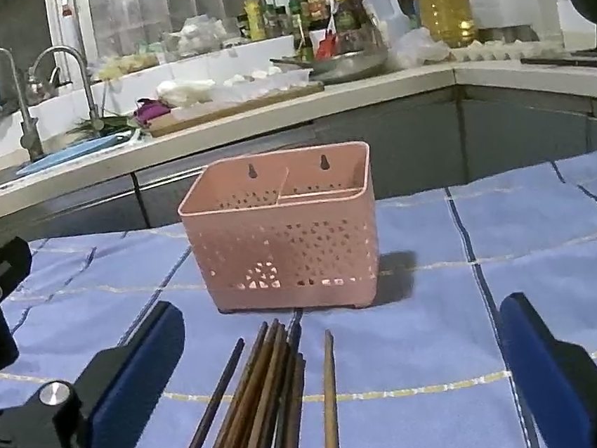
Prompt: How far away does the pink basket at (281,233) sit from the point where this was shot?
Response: 13.7 inches.

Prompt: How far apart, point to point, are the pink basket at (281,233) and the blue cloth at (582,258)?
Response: It's about 10.8 inches.

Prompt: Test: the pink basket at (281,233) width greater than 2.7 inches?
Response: yes

